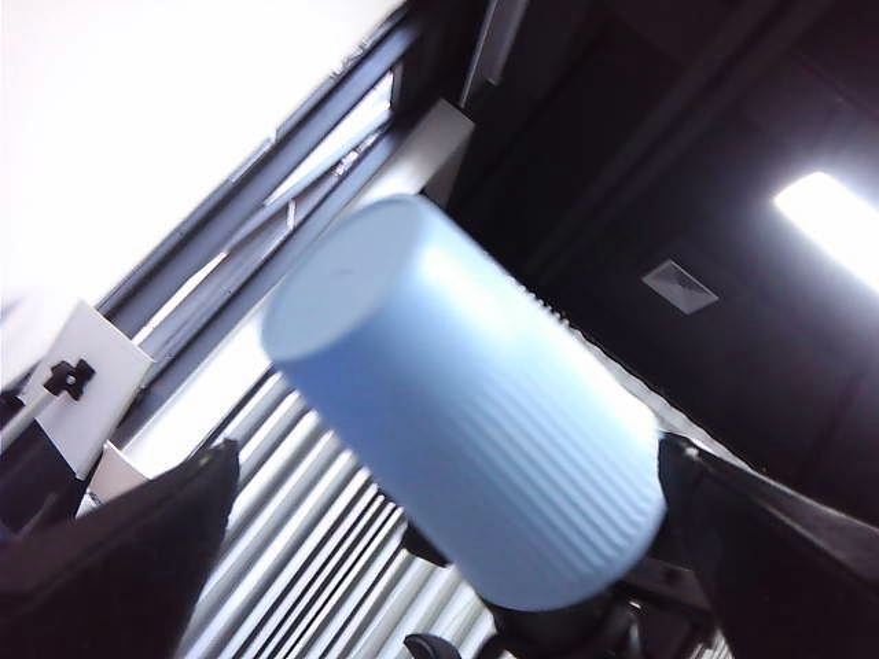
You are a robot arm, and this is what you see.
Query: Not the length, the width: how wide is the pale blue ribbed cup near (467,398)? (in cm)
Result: about 8.9 centimeters
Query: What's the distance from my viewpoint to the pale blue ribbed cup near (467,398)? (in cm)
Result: about 19.8 centimeters
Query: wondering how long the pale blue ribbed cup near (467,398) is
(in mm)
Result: about 165 millimeters
